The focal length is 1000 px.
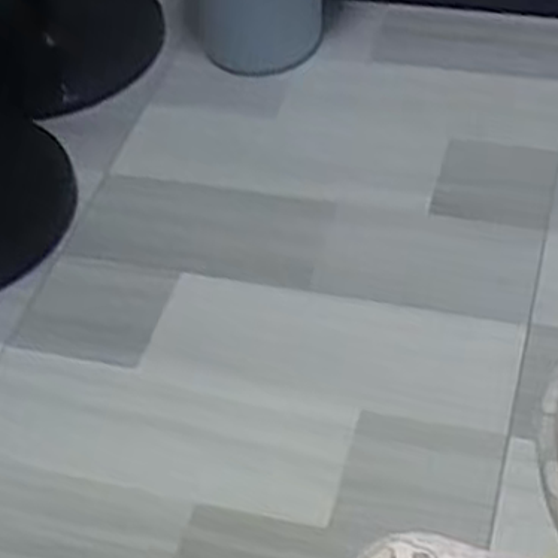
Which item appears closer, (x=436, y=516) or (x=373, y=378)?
(x=436, y=516)

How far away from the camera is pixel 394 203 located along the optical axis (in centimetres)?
131.2

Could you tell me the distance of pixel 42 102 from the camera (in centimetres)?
171.2

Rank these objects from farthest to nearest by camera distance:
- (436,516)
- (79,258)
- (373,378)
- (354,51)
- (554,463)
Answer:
(354,51) → (79,258) → (373,378) → (436,516) → (554,463)

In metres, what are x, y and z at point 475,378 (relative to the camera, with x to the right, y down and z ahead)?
(0.218, 0.110, 1.103)

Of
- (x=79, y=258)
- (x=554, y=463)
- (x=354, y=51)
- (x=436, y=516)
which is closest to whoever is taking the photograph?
(x=554, y=463)

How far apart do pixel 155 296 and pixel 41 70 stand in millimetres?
607

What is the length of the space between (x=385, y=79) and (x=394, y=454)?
626 millimetres

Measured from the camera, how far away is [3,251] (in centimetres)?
128.3

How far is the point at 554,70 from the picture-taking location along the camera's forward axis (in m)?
1.448

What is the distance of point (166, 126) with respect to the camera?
1.473 meters

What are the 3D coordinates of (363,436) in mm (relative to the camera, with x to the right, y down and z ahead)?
(91, 170, 1075)

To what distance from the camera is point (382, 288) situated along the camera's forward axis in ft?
4.034

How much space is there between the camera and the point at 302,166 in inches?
53.14

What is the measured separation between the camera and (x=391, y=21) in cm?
155.0

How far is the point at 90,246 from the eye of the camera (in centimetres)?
129.3

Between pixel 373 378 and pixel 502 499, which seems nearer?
pixel 502 499

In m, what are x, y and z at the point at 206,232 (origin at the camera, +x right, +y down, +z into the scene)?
(-0.093, -0.060, 1.300)

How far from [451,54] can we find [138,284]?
591mm

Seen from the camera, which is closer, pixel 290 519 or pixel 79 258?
pixel 290 519

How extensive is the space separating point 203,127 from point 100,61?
0.256 metres

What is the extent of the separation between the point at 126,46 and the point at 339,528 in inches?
34.72

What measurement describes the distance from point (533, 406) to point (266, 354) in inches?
12.17
